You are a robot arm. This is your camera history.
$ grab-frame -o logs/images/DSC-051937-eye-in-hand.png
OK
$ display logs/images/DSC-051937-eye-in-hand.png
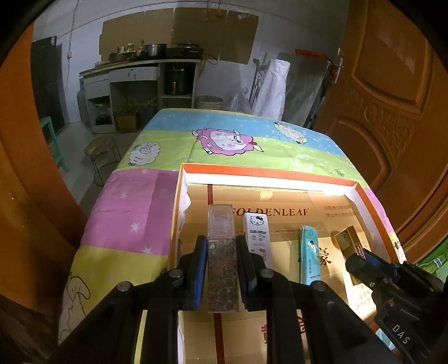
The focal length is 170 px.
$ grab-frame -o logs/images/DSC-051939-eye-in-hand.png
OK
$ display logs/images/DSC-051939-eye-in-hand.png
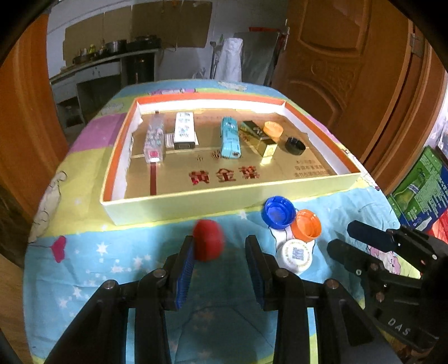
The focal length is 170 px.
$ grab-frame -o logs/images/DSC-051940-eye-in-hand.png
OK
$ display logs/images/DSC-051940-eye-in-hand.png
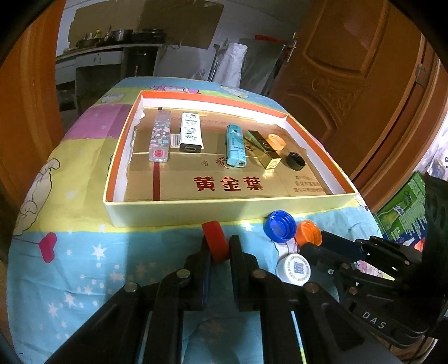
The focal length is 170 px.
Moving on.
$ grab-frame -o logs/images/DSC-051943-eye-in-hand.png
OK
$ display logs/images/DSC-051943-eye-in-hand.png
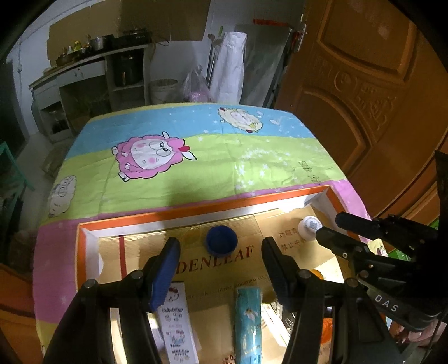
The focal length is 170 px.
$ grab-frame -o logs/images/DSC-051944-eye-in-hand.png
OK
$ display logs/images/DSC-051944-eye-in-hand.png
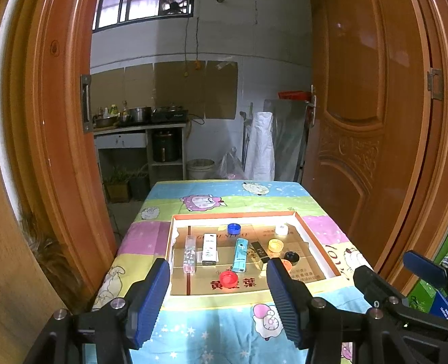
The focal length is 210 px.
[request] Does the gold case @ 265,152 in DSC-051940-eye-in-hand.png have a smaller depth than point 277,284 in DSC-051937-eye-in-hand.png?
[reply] nope
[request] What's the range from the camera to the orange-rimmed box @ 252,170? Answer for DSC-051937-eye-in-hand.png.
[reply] approximately 21.2 centimeters
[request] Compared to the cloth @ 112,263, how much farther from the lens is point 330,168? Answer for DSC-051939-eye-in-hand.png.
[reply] approximately 11.9 centimeters
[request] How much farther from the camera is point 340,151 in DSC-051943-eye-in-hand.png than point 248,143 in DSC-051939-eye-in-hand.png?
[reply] 30.7 centimeters
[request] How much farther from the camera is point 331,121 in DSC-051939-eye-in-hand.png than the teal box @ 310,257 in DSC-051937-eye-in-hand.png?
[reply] 42.7 centimeters
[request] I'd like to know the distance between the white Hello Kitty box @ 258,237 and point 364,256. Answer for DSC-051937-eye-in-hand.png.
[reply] approximately 11.5 centimeters
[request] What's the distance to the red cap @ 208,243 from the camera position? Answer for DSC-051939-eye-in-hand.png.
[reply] approximately 11.8 centimeters
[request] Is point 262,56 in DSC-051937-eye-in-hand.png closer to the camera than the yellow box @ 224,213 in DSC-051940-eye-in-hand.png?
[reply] nope
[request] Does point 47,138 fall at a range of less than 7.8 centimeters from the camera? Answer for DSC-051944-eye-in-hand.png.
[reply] nope
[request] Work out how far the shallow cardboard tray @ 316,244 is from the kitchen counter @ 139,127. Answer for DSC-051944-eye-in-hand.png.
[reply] approximately 167.6 centimeters
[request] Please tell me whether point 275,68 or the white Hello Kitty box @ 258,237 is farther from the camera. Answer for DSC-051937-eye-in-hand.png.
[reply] point 275,68
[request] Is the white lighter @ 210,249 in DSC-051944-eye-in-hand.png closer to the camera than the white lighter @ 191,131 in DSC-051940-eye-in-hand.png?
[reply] nope
